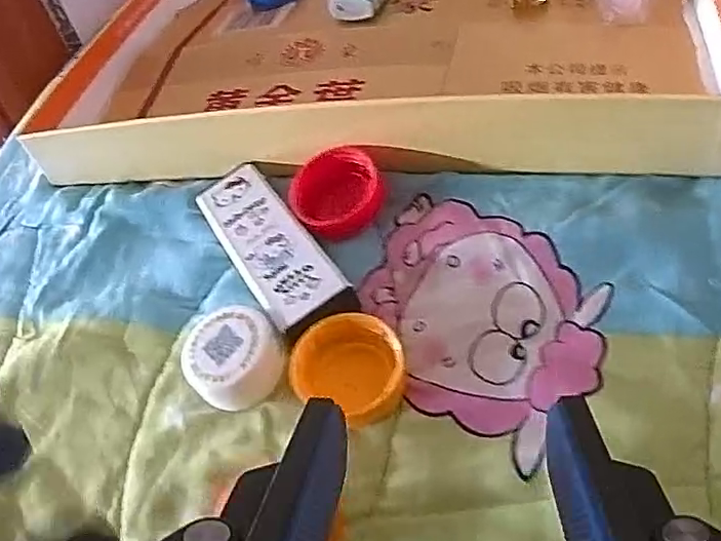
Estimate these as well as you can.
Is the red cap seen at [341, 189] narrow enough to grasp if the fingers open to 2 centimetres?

No

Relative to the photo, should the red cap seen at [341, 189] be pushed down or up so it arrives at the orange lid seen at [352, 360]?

Down

